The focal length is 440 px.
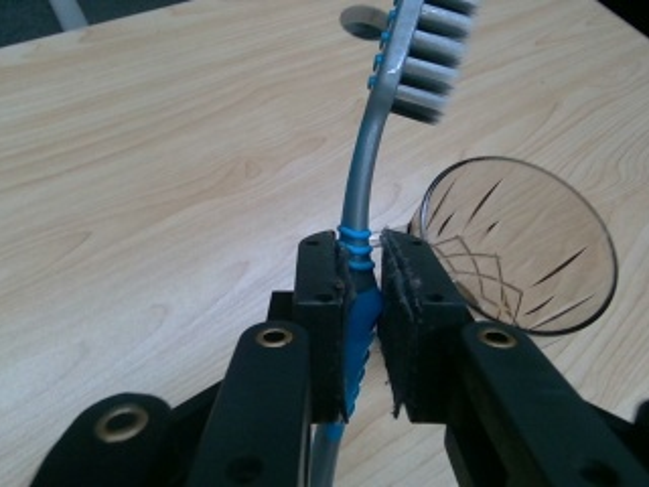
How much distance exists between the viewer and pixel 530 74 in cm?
38.0

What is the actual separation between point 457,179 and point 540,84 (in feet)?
0.835

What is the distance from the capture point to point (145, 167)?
0.278 meters

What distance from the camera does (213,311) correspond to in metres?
0.239

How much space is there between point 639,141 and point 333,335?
0.390 m

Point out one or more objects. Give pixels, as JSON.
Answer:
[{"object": "toothbrush", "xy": [364, 203]}]

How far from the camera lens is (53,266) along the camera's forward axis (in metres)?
0.238

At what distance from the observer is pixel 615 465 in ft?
0.160

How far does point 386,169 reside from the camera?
1.003 ft

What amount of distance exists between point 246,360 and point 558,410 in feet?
0.141

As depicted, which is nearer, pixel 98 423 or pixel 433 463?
pixel 98 423

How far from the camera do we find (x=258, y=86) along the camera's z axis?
32.8 centimetres

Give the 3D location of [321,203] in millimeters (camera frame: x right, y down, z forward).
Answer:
(-2, -25, 284)

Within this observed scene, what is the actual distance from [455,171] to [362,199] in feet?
0.318

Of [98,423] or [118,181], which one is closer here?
[98,423]

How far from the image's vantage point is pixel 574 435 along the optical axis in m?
0.053

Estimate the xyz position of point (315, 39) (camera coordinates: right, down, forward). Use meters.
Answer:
(-0.008, -0.168, 0.362)

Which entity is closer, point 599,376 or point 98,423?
point 98,423
